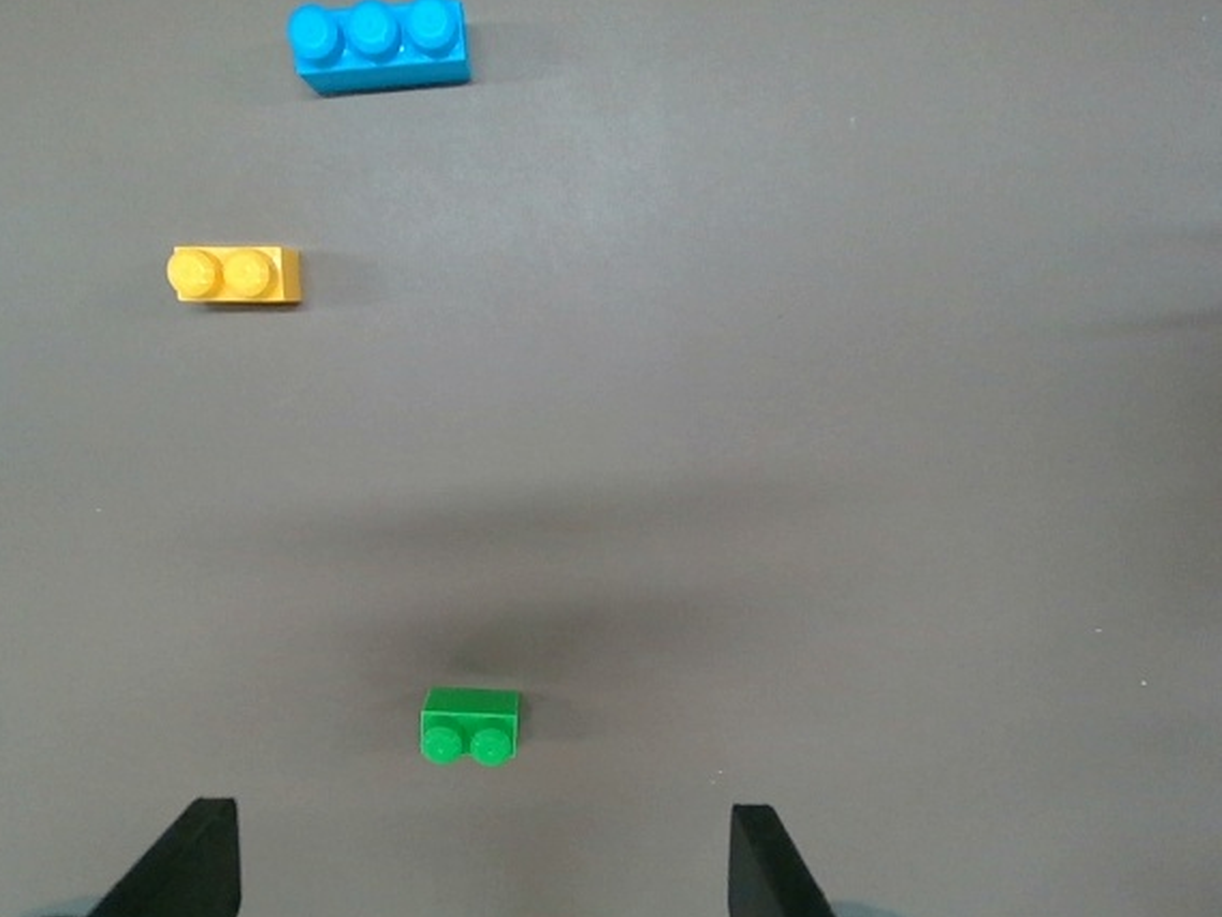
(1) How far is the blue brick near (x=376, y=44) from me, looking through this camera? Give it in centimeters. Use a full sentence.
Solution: The z-distance from the camera to the blue brick near (x=376, y=44) is 43.7cm.
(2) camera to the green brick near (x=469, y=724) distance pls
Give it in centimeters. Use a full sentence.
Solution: The range from the camera to the green brick near (x=469, y=724) is 53.7cm.
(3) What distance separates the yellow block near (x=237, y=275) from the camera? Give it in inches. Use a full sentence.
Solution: Relative to the camera, the yellow block near (x=237, y=275) sits at a depth of 18.5in.
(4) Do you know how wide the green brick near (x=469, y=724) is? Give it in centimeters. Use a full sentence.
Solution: A grasp on the green brick near (x=469, y=724) requires a jaw opening of about 6.3cm.
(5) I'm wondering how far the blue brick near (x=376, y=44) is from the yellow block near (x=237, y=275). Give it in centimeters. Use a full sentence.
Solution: As the crow flies, the yellow block near (x=237, y=275) to the blue brick near (x=376, y=44) is 14.6cm.
